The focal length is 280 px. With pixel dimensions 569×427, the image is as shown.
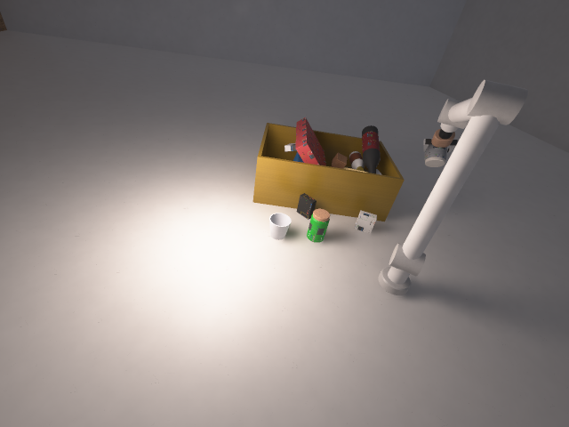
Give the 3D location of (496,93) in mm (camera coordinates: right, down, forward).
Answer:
(458, -258, 608)

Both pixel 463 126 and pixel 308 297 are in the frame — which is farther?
pixel 463 126

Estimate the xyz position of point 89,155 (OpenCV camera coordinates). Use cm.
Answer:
(-93.3, -27.8, 134.5)

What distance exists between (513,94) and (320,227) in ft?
2.098

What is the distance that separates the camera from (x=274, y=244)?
104.8 cm

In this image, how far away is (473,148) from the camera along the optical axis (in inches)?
26.45

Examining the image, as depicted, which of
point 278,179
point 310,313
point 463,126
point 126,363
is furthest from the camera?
point 278,179

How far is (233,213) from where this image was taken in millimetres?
1159

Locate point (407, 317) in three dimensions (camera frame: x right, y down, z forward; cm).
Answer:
(38.4, 32.3, 87.7)

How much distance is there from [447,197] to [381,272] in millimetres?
347

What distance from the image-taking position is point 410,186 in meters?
1.588

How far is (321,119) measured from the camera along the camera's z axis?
2.296 m

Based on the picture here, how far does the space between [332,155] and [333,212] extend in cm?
39.8

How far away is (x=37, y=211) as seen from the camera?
3.284 feet

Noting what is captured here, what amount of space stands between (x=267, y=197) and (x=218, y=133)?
0.774 meters

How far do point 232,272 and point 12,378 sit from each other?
21.28 inches

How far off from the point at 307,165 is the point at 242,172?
437 millimetres

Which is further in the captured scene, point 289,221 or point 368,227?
point 368,227

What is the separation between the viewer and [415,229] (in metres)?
0.830

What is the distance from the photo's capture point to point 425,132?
245.2 centimetres

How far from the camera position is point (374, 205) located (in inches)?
48.04

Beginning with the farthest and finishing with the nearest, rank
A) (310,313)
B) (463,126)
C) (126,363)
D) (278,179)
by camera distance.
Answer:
(278,179) > (463,126) > (310,313) > (126,363)

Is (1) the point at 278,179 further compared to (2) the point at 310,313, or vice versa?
(1) the point at 278,179
